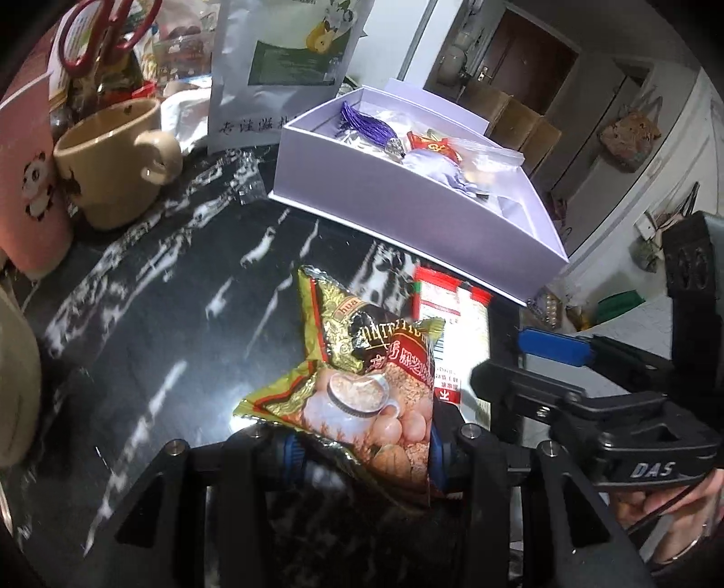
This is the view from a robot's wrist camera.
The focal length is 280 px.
Q1. Could you tell me how far apart the gold-and-red cereal drink sachet at (362, 385) and point (231, 154) really are (cm)?
A1. 24cm.

Q2. How far is point (269, 481) from me, looking through this camera (cm)?
A2. 6cm.

Q3. what is distance of the gold-and-red cereal drink sachet at (362, 385) to the camera
(Unit: cm)
A3. 8cm.

